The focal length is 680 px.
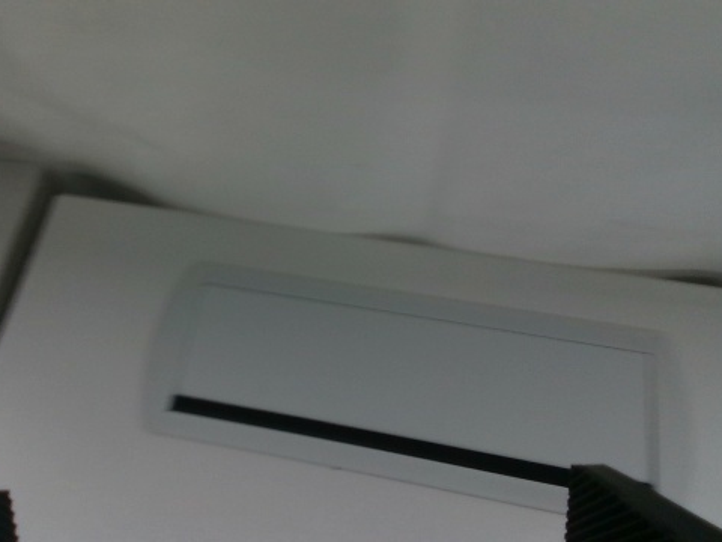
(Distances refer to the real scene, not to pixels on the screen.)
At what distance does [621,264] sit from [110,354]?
35.8 cm

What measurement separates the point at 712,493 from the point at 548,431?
9.7cm

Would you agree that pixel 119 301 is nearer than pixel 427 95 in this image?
No

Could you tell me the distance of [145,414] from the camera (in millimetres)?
453

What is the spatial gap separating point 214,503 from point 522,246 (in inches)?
10.39

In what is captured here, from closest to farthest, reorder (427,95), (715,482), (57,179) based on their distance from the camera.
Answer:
(427,95), (715,482), (57,179)

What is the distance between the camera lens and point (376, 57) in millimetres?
303

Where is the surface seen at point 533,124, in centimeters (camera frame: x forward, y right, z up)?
(33.2, 8.2, 7.0)

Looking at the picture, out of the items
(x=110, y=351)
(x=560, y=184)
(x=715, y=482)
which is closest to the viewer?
(x=560, y=184)

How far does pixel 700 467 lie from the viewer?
42.8 cm

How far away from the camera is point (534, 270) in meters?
0.49

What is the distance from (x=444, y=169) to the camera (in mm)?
389

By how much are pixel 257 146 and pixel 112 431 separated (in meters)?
0.21

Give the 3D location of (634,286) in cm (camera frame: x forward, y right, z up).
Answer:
(48.4, 18.7, -1.1)

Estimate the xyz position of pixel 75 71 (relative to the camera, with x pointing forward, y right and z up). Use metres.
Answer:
(0.361, -0.154, 0.108)

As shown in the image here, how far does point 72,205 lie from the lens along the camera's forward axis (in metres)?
0.54

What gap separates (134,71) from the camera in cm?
34.9

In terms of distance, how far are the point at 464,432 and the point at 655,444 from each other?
4.55 inches

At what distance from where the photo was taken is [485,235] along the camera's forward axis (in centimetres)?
46.8

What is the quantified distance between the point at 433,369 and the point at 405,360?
20 mm

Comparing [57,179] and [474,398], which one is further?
[57,179]

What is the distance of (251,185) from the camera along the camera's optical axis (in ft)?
1.51

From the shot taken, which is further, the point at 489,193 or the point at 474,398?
the point at 474,398
